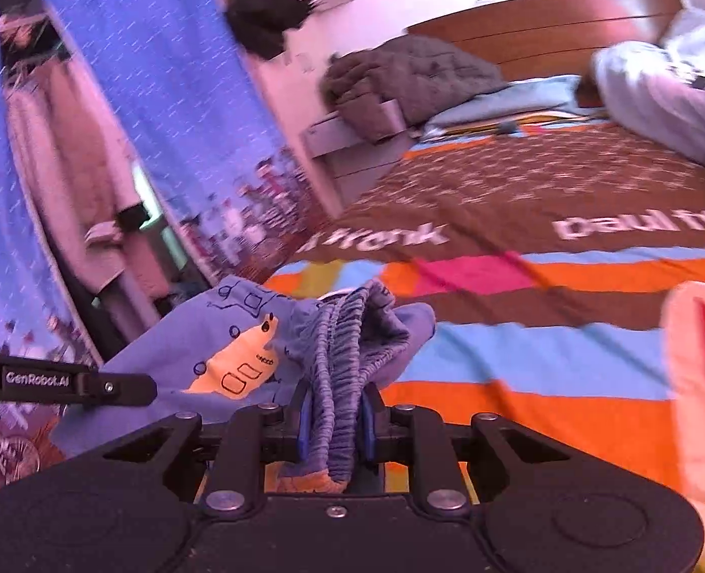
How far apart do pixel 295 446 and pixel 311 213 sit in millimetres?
1259

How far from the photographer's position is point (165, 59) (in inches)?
34.58

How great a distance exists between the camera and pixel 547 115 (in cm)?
114.1

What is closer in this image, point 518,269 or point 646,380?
point 646,380

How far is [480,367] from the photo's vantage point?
0.297 m

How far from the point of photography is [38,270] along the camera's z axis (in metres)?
0.573

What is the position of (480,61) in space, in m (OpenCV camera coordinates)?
(0.585, -1.016, 1.407)

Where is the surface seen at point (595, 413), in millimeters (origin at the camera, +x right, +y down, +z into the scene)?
(174, 88, 216)

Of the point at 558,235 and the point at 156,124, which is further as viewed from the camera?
the point at 156,124

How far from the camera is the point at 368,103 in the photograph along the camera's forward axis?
129.0 cm

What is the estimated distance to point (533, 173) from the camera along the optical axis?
0.705m

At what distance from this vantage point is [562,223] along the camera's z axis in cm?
47.5

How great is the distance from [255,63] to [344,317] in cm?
149.9

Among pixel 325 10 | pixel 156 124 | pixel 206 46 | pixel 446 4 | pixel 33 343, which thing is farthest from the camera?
pixel 325 10

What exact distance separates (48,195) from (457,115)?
53.44 inches

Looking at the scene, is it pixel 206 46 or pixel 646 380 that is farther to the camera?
pixel 206 46

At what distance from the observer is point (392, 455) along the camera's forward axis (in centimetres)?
9.2

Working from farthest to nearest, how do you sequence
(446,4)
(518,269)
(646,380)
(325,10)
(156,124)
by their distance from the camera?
(325,10) → (446,4) → (156,124) → (518,269) → (646,380)

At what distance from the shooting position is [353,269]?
54.6 cm

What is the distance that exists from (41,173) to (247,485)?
93.6cm

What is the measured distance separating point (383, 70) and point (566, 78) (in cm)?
79.2

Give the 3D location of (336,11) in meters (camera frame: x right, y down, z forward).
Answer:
(-0.072, -1.501, 1.649)

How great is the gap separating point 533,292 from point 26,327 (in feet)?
2.819
